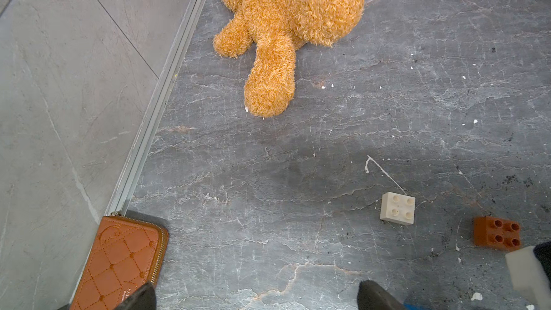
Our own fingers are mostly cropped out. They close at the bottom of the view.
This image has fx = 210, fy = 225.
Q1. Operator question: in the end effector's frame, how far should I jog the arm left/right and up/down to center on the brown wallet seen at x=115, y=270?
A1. The in-plane displacement from the gripper axis to the brown wallet seen at x=115, y=270 amounts to 19.1 centimeters left and 13.7 centimeters down.

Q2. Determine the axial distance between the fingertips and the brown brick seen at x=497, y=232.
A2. The brown brick seen at x=497, y=232 is 12.6 centimeters ahead.

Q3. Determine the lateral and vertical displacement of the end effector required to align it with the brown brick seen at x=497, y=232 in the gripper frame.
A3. To center the brown brick seen at x=497, y=232 on the tool axis, the gripper moves 27.3 centimeters right and 7.2 centimeters down.

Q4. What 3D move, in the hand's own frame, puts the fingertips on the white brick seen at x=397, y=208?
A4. Using the gripper's own axes, the move from the fingertips to the white brick seen at x=397, y=208 is 17.2 centimeters right, 6.0 centimeters down and 15.6 centimeters forward.

